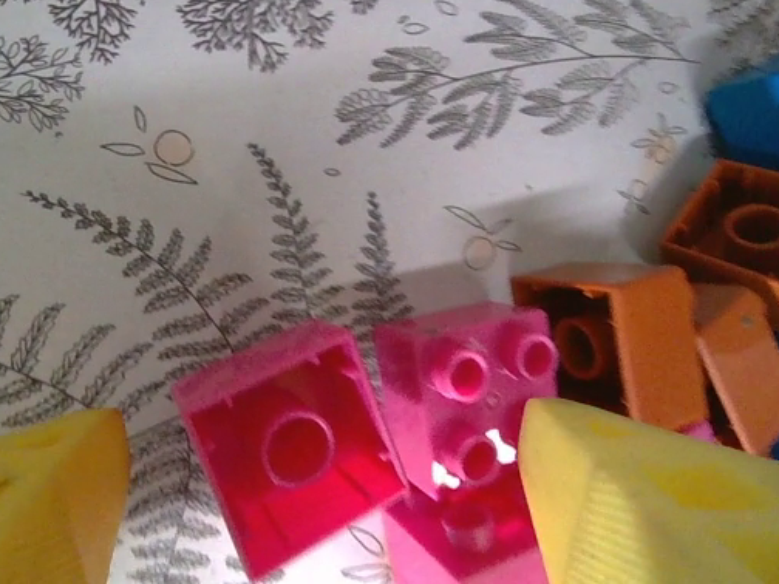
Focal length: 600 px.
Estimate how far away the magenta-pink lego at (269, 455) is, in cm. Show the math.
Physical size ≈ 3.0 cm
Edge pixels: (211, 480), (378, 411)
Apparent size = √((378 − 211)² + (480 − 411)²) = 181 px
Distance = focal length × physical size / apparent size = 600 × 3.0 / 181 = 9.9 cm
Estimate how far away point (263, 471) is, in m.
0.101
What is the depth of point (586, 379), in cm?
12.8
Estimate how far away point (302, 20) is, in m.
0.129
